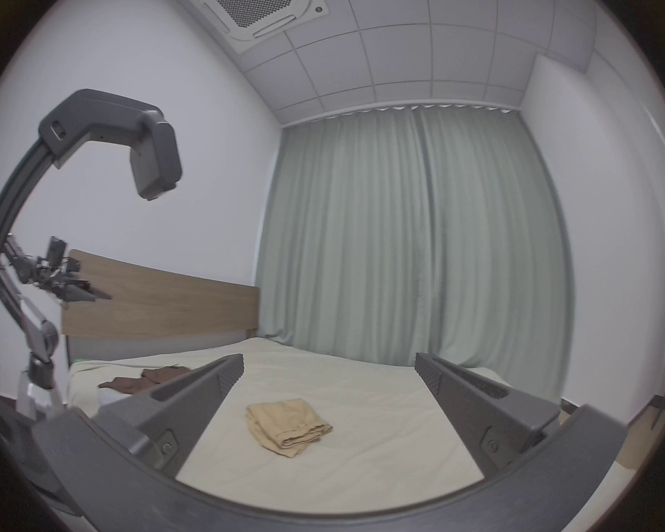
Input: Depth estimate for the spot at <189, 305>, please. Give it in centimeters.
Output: Approx. 102.8 centimeters.
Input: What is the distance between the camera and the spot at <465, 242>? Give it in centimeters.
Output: Approx. 122.0 centimeters.
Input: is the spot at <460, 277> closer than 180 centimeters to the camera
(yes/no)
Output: Yes.
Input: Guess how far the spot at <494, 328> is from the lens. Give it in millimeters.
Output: Approx. 1053 millimeters.
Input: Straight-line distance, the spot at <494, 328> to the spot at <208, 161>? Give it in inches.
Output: Approx. 98.5 inches.
